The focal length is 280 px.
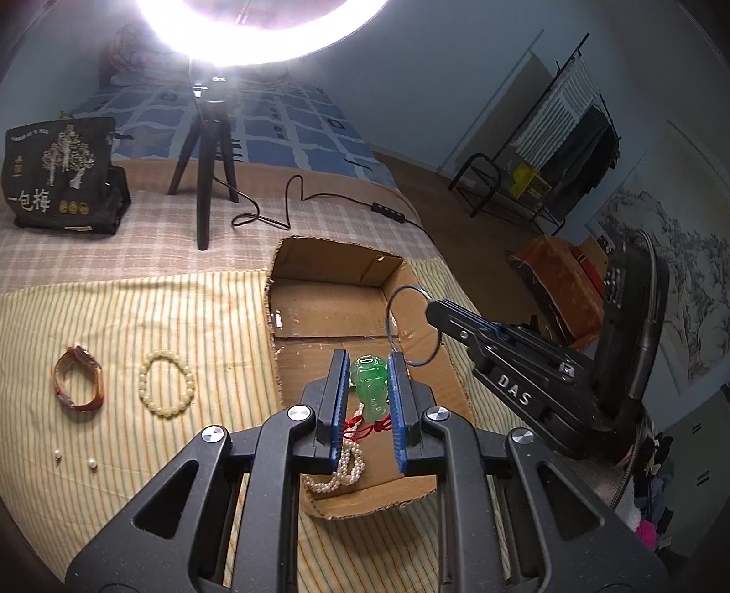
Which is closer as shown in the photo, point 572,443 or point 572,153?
point 572,443

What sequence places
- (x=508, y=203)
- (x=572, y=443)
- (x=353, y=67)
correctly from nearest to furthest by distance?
(x=572, y=443) → (x=353, y=67) → (x=508, y=203)

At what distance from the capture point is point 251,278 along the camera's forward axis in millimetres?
305

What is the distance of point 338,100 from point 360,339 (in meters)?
1.547

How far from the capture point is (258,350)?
0.842 ft

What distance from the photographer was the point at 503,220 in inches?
82.96

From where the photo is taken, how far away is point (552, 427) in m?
0.098

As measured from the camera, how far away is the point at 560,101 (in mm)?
1218

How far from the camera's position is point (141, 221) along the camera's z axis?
27.3 cm

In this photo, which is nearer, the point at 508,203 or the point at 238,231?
the point at 238,231

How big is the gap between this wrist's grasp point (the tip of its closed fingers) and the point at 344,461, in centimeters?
14.3

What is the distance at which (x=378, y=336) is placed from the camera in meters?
0.329

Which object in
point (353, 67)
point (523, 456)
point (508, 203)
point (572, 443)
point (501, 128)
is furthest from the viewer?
point (508, 203)

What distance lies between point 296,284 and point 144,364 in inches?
7.56

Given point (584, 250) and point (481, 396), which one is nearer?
point (481, 396)

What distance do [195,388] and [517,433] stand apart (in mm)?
244

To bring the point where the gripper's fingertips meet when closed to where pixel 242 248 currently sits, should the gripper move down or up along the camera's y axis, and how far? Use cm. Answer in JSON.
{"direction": "up", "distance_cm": 8.5}

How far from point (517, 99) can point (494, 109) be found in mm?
236

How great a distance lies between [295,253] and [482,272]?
1238 mm

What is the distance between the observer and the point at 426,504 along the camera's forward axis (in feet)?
0.724

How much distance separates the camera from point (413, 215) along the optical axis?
610mm

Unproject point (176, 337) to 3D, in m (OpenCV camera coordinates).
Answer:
(-0.180, 0.047, 0.221)

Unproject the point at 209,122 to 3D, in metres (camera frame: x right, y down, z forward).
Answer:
(-0.170, -0.181, 0.232)

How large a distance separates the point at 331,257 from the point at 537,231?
298.4 cm

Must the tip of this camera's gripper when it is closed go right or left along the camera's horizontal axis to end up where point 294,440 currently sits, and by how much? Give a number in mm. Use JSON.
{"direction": "left", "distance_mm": 20}

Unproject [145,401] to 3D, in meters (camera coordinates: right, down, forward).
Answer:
(-0.188, 0.096, 0.170)

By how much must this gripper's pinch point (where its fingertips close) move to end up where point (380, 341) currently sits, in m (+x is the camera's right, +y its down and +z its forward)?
(0.017, 0.028, 0.197)
